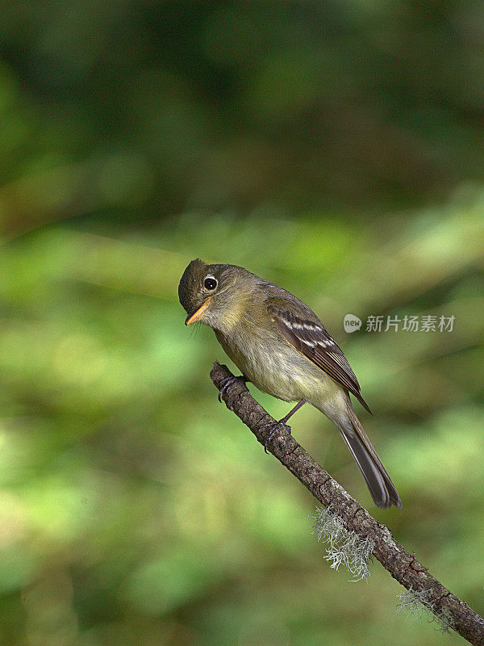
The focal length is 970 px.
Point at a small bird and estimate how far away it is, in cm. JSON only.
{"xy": [282, 355], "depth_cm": 38.6}
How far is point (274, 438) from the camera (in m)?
0.322
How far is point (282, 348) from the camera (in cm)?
38.8
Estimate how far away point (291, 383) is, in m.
0.384
